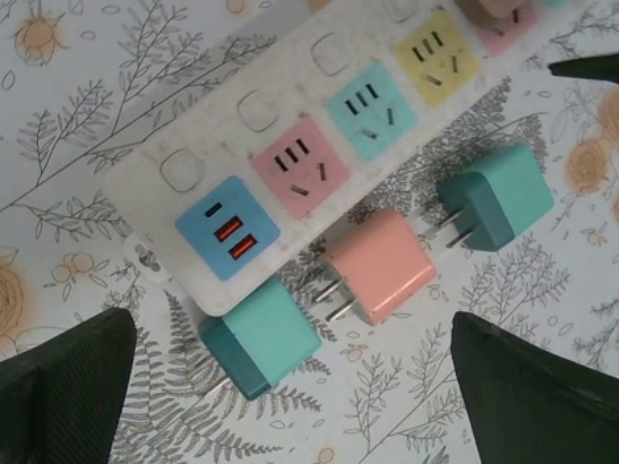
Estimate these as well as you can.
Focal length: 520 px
Question: After releasing the white power strip, which way in the camera image should the wrist move to get to the teal plug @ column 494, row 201, right or left?
Answer: Right

Question: Does a tool sliding straight from the white power strip to the teal plug move toward the image's left edge?
Answer: No

